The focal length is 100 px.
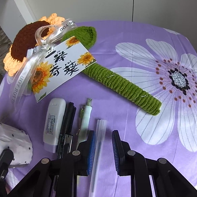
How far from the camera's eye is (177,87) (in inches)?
5.54

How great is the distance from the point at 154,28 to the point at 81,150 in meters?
0.334

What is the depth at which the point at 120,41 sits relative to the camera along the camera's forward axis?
198 millimetres

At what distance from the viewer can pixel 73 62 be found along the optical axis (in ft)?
0.485

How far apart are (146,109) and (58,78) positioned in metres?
0.131

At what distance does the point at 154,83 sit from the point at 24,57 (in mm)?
269

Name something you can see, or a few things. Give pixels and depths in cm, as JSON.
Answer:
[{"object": "green stem", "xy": [122, 84], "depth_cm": 13.0}, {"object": "white-and-green pen", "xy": [85, 119], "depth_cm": 13.4}, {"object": "table", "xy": [139, 33], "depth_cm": 20.8}, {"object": "translucent pen", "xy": [97, 153], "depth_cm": 12.0}, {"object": "black pen", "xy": [67, 124], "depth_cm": 13.2}, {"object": "white correction-tape case", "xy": [54, 121], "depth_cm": 12.8}]

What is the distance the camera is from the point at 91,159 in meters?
0.081

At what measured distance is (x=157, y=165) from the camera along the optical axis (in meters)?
0.056

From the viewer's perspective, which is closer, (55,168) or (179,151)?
(55,168)

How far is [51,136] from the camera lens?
122 millimetres

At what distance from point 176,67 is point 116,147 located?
18.7 centimetres

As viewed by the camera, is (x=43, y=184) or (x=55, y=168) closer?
(x=43, y=184)

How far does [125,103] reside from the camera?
14.2 cm

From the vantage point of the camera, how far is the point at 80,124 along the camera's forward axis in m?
0.136

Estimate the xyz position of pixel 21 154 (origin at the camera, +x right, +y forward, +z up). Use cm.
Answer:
(-11.2, 10.0, -7.6)

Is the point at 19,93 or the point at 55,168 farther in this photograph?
the point at 19,93

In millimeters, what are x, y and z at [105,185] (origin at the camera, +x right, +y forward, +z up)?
(7, 99, -112)
